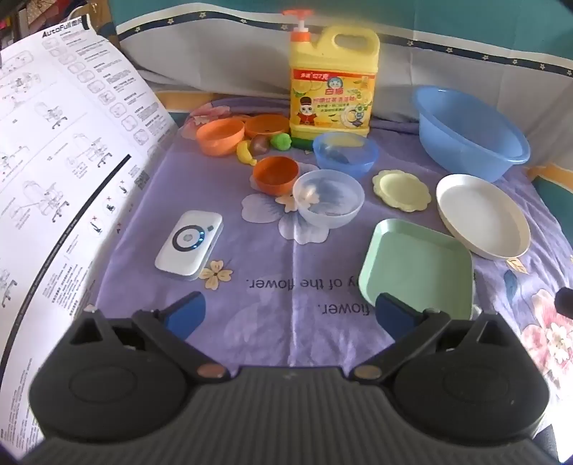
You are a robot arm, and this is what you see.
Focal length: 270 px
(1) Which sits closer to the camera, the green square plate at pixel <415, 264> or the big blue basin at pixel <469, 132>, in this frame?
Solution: The green square plate
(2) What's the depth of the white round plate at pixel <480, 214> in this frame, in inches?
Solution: Approx. 14 in
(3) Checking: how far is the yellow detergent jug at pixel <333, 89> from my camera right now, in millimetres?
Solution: Approx. 395 mm
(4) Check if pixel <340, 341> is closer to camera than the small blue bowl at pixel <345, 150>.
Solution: Yes
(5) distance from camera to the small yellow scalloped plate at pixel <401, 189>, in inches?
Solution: Approx. 15 in
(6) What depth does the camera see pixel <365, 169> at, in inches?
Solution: Approx. 15 in
